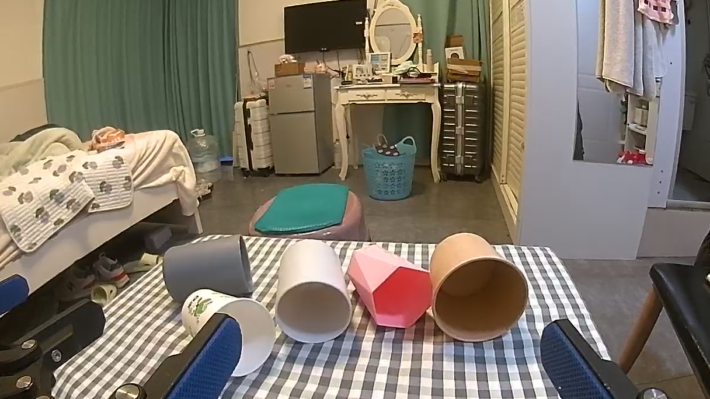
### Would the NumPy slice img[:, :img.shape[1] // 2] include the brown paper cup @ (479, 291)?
No.

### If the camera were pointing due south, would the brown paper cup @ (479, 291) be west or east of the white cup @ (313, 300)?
West.

